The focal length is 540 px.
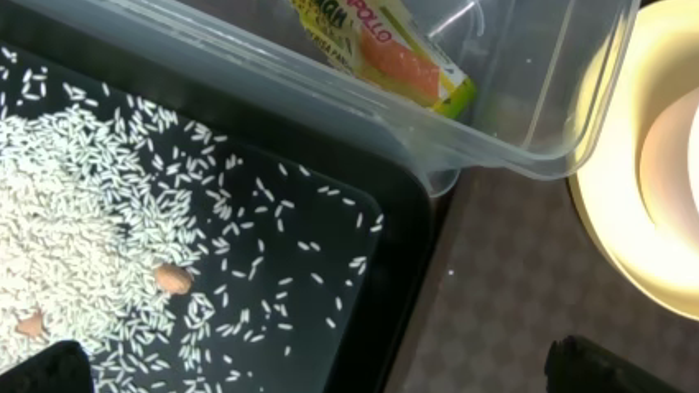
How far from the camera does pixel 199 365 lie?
0.251 metres

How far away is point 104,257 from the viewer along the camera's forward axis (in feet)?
0.795

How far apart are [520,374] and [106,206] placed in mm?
229

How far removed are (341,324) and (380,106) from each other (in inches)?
5.21

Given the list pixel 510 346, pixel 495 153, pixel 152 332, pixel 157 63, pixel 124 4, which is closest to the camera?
pixel 124 4

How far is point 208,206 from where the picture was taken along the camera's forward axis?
0.841 ft

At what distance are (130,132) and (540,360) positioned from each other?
0.800ft

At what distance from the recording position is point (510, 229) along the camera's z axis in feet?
0.976

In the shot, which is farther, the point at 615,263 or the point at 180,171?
the point at 615,263

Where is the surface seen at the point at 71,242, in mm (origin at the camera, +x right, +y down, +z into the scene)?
(-128, 21, 239)

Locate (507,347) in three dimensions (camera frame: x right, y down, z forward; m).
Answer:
(0.084, 0.080, 0.293)

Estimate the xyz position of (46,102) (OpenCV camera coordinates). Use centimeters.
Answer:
(-14.2, -4.4, 24.0)

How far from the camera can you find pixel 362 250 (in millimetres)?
275

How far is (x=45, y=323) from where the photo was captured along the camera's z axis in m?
0.234

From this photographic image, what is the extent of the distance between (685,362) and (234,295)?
0.261 metres

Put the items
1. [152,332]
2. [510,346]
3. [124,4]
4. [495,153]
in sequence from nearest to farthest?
[124,4] → [495,153] → [152,332] → [510,346]

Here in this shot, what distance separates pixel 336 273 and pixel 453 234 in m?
0.067

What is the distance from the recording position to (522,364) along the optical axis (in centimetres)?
29.4

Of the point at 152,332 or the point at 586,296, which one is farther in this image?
the point at 586,296

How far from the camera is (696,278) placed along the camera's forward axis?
1.043 feet

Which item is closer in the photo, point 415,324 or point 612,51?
point 612,51

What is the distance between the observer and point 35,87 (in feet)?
0.784

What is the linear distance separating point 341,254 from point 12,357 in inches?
6.21
